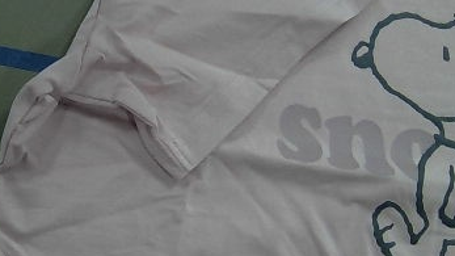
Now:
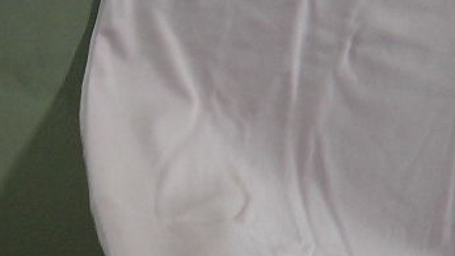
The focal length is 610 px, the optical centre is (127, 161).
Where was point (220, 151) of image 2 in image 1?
out of view
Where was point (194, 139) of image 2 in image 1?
out of view
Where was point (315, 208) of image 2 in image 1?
out of view
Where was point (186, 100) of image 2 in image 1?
out of view
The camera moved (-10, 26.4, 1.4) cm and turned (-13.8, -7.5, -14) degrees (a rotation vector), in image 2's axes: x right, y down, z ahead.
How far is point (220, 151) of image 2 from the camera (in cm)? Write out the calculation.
Same point in image 1: out of view, so can't triangulate
Depth ≈ 31.8 cm
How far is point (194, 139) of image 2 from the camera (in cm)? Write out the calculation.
Same point in image 1: out of view, so can't triangulate
Depth ≈ 31.6 cm
